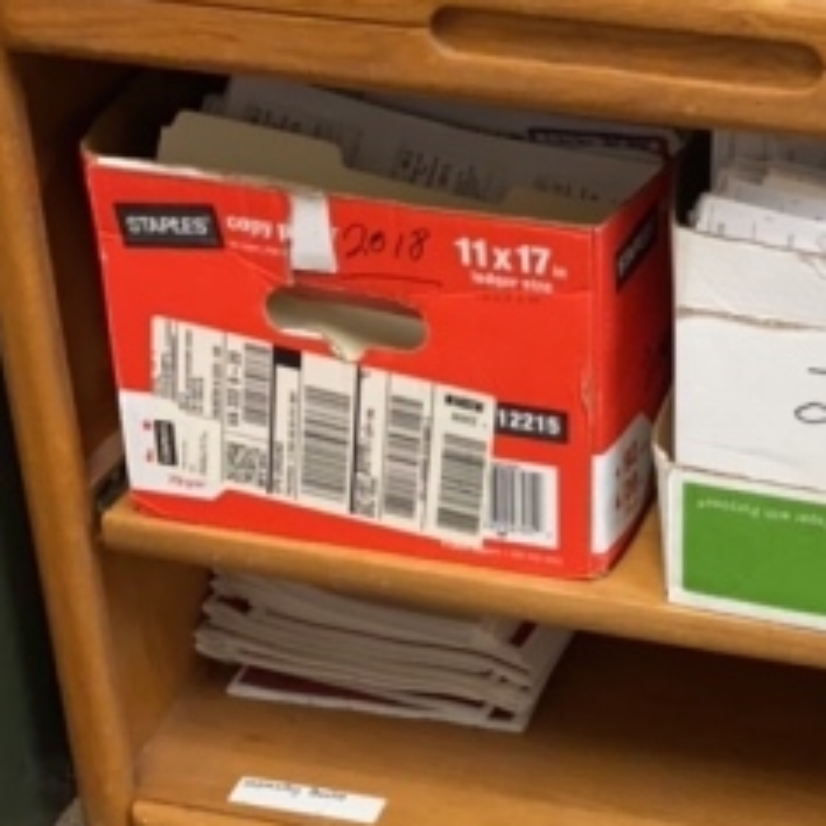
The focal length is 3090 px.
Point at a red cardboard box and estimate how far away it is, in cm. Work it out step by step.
Location: (379, 362)
Opposite edges: (106, 285), (652, 425)
Apparent size = sqrt((652 - 106)^2 + (425 - 285)^2) = 564 px
Real size ≈ 29.8 cm
Distance = focal length * real size / apparent size = 3090 * 29.8 / 564 = 163.3 cm
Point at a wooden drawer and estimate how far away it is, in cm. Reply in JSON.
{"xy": [680, 43], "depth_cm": 148.0}
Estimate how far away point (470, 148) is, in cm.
165.4
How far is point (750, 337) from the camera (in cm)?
155.4
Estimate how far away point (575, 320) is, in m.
1.577
